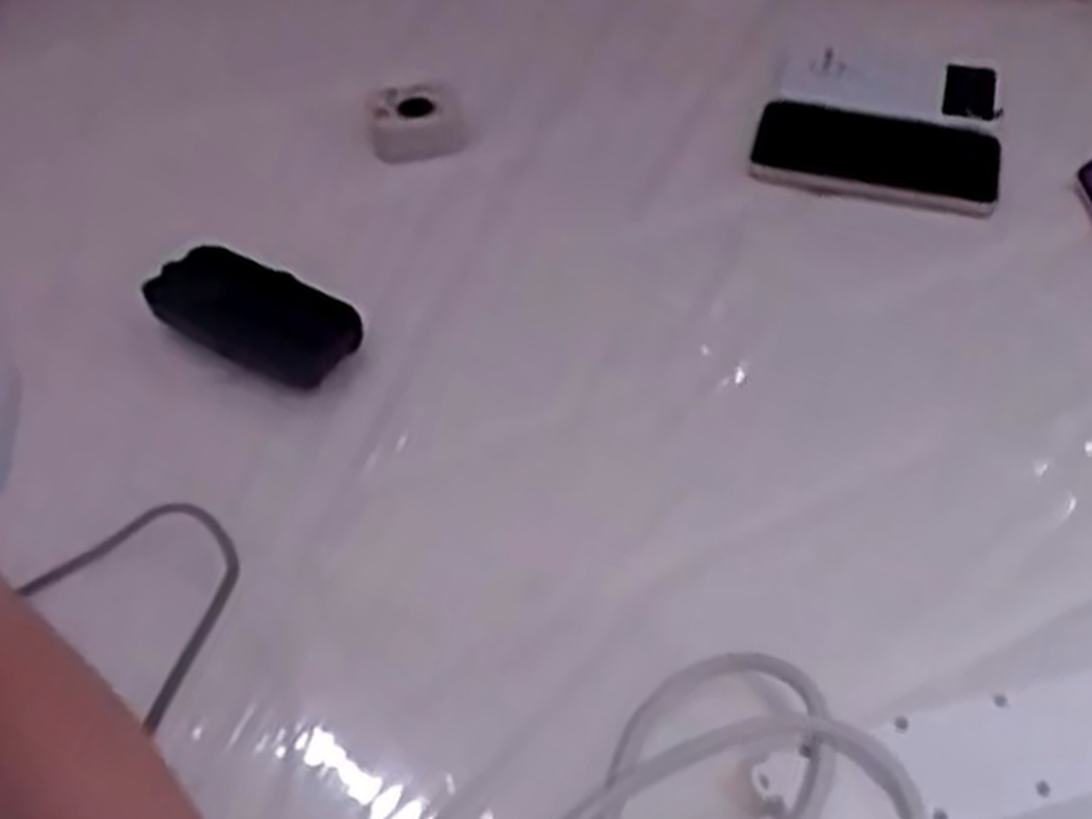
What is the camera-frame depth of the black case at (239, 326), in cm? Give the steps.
Opposite edges: (161, 268), (344, 359)
Physical span across the view ≈ 10.6 cm
Apparent span = √((344 − 161)² + (359 − 268)²) = 204 px
Focal length ≈ 1330 px
Depth = focal length × physical span / apparent span = 1330 × 10.6 / 204 = 69.1 cm
